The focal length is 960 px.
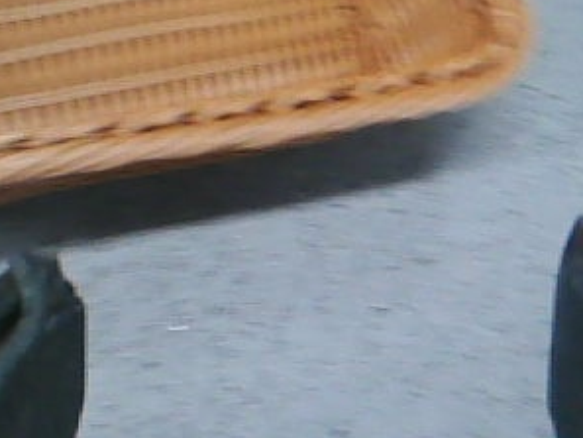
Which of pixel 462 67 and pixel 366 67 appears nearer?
pixel 462 67

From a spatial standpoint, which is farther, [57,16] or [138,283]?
[57,16]

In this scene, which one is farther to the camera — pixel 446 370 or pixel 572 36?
pixel 572 36

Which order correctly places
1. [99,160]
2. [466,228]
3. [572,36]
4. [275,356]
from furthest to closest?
[572,36] → [466,228] → [275,356] → [99,160]

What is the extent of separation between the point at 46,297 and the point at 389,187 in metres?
0.242

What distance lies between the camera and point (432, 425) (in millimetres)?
294

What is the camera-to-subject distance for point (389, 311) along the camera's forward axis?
0.313 metres

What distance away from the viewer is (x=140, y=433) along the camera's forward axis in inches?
11.37

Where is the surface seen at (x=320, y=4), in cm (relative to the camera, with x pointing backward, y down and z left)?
(-36.0, -8.1, -1.1)

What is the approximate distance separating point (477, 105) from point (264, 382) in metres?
0.134

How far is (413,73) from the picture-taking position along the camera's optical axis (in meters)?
0.278

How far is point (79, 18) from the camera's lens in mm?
350

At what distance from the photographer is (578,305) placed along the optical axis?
4.33 inches

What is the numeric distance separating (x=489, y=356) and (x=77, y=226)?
0.139 meters

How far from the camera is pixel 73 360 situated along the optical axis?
0.368 ft

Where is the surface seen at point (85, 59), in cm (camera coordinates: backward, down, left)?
(-34.2, -5.6, 7.3)

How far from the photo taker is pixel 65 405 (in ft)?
0.365

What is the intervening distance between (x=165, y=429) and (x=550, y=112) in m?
0.181

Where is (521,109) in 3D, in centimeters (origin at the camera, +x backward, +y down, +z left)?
(-35.8, -4.1, -8.7)

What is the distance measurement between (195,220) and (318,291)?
48mm

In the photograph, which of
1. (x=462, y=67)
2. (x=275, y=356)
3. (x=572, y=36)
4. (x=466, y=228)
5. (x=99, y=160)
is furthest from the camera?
(x=572, y=36)

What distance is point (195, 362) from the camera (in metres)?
0.300

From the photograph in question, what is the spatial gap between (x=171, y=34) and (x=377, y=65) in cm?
7.6
